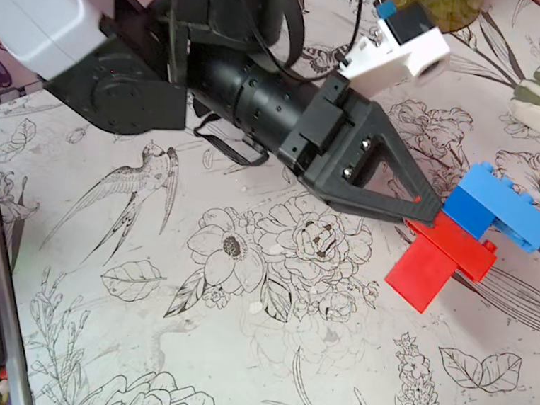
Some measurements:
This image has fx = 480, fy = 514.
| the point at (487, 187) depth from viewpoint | 293 millimetres |
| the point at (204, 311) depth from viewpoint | 433 millimetres |
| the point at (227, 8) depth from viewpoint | 313 millimetres |
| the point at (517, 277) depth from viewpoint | 396 millimetres |
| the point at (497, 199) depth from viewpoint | 290 millimetres |
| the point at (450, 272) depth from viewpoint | 300 millimetres |
